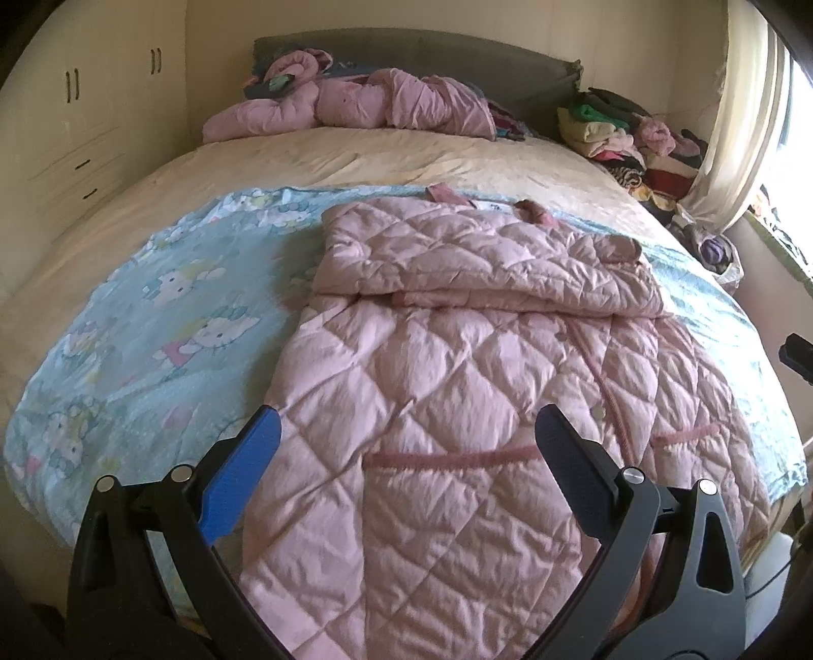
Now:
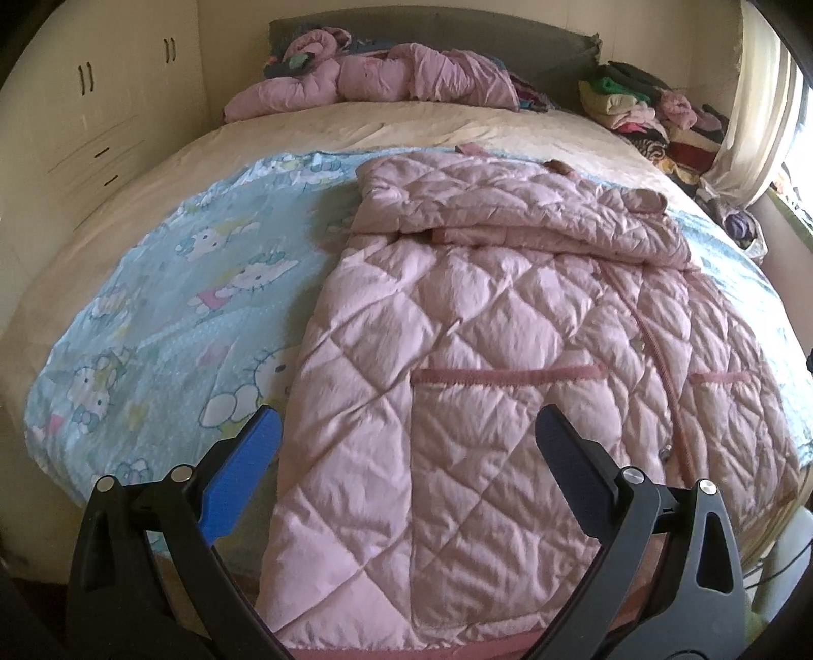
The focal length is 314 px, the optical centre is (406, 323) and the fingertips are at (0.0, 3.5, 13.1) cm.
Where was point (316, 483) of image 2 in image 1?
[276, 558]
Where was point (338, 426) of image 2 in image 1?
[294, 507]
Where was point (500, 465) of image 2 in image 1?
[447, 545]
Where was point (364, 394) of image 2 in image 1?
[318, 476]
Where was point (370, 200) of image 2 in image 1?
[330, 259]
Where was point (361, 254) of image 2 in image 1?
[319, 319]
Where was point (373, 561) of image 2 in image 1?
[331, 623]
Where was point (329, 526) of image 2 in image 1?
[290, 593]
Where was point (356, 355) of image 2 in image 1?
[311, 435]
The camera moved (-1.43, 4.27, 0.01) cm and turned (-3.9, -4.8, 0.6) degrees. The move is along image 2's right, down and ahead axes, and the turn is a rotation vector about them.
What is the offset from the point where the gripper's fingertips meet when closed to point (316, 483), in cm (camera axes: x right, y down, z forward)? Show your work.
Match in image 1: (276, 558)
Lens distortion: too large to triangulate
Depth ≈ 15.2 cm
Right of the camera ≈ -4.9 cm
Down from the camera ≈ 8.8 cm
Offset = (right, down, depth) - fingertips = (-4.9, 8.8, 15.2) - (0.0, 3.5, 13.1) = (-4.9, 5.3, 2.1) cm
Between the fingers? no
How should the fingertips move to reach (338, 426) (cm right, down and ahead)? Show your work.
Match in image 1: (294, 507)
Lens distortion: too large to triangulate
Depth ≈ 17.5 cm
Right of the camera ≈ -4.0 cm
Down from the camera ≈ 6.1 cm
Offset = (right, down, depth) - fingertips = (-4.0, 6.1, 17.5) - (0.0, 3.5, 13.1) = (-4.0, 2.6, 4.4) cm
Between the fingers? no
